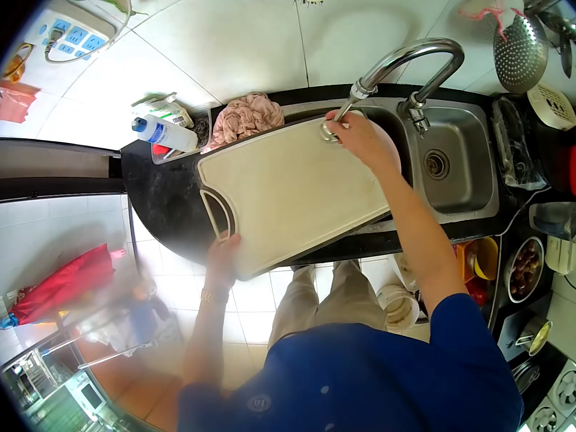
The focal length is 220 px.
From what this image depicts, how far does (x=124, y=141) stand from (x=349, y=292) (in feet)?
3.22

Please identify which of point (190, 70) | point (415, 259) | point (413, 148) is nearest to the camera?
point (415, 259)

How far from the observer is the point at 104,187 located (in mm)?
1558

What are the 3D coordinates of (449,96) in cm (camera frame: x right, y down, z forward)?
(51.3, -40.4, 50.2)

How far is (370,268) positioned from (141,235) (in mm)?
1851

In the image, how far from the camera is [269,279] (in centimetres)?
145.6

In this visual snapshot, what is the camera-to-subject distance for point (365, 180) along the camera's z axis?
503mm

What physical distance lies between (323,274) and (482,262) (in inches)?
36.68

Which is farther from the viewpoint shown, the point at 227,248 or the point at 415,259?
the point at 227,248

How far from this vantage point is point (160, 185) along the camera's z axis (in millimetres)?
631

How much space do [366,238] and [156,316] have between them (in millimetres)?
1814

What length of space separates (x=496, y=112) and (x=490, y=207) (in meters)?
0.32

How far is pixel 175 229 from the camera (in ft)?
2.10

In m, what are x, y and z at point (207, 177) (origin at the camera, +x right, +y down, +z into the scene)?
(-0.181, -0.086, 0.471)

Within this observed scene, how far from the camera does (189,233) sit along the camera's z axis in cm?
63.5

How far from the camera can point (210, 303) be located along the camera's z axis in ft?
1.38

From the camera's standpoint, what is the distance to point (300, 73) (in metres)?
0.46

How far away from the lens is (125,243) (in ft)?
5.24

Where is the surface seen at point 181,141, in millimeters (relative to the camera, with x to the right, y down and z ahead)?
(-299, -206, 540)

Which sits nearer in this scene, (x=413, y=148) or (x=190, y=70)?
(x=190, y=70)

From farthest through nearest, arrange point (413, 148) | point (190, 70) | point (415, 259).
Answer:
point (413, 148), point (190, 70), point (415, 259)

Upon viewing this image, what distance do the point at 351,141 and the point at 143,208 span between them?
68.5cm
